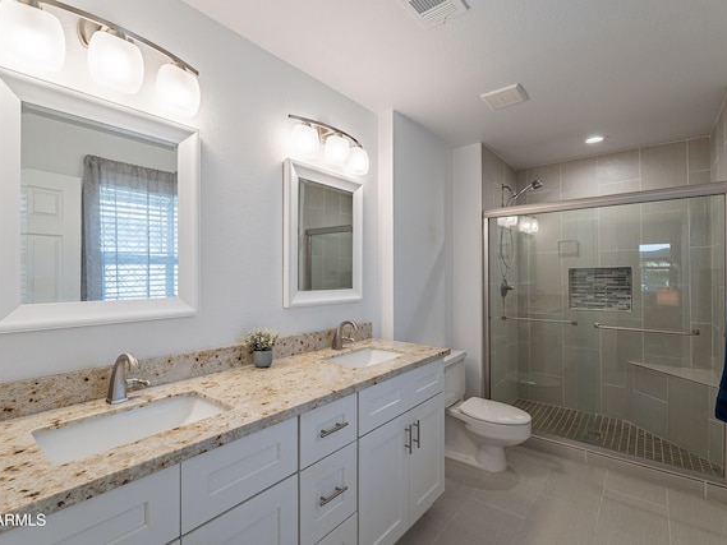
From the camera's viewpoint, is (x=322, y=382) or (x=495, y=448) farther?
(x=495, y=448)

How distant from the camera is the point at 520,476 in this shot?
234 centimetres

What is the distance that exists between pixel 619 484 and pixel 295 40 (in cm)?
309

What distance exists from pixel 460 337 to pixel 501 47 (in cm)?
210

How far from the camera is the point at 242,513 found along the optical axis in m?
1.00

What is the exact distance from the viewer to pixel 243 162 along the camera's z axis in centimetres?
164

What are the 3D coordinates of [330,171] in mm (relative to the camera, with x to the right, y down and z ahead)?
(-182, -556, 2004)

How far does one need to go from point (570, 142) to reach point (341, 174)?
2.04 meters

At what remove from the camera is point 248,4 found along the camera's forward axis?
145 centimetres

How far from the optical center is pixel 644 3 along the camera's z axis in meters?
1.43

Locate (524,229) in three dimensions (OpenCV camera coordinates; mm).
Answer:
(1318, -355, 2978)

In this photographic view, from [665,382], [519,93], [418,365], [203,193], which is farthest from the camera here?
[665,382]

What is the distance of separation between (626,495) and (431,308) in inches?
62.4

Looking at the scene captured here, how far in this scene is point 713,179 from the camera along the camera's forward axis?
2.63 m

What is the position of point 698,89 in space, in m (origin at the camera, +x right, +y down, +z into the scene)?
(1.93, -1.05, 2.10)

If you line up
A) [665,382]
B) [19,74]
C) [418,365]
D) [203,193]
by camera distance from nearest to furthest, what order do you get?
1. [19,74]
2. [203,193]
3. [418,365]
4. [665,382]

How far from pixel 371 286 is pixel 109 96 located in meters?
1.58

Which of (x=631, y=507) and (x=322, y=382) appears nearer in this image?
(x=322, y=382)

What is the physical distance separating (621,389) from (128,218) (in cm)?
328

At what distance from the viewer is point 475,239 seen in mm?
3003

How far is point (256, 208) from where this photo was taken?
169cm

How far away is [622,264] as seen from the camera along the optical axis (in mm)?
2670
